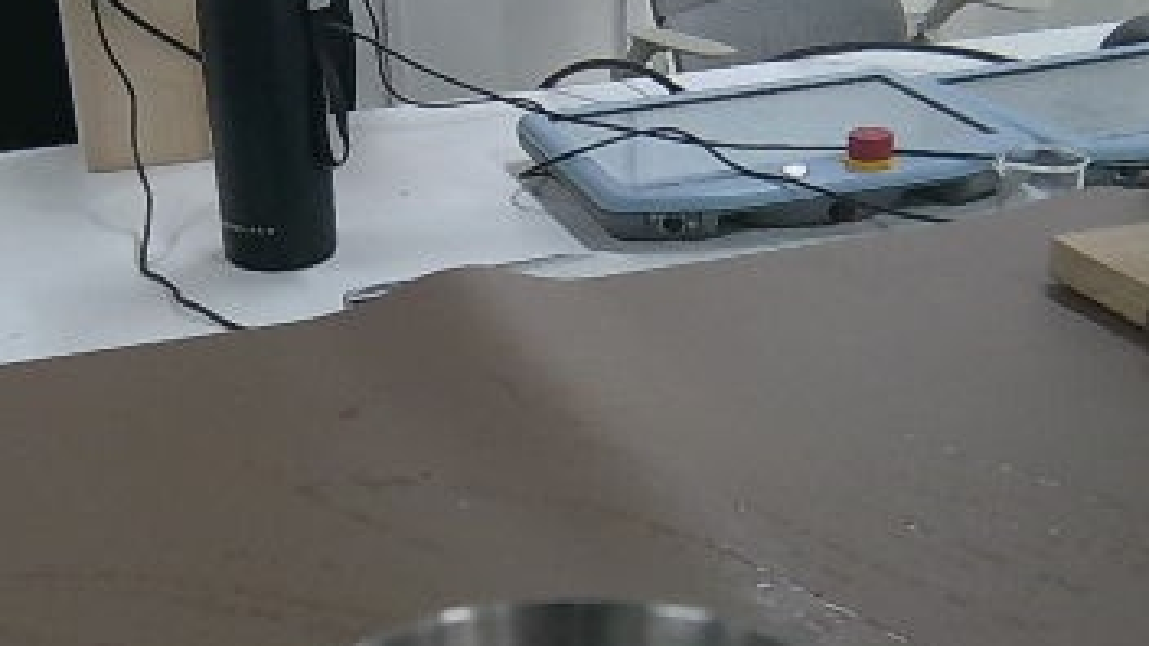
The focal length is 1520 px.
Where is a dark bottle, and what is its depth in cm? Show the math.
Location: (266, 99)
Edge pixels: (207, 75), (318, 64)
Size in the image = √((318 - 207)² + (75 - 64)²) = 112 px
True size ≈ 6.5 cm
Distance from the camera = focal length × true size / size in the image = 1520 × 6.5 / 112 = 88.2 cm
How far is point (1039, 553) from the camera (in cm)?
39.9
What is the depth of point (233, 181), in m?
0.899
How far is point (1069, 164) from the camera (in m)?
0.952
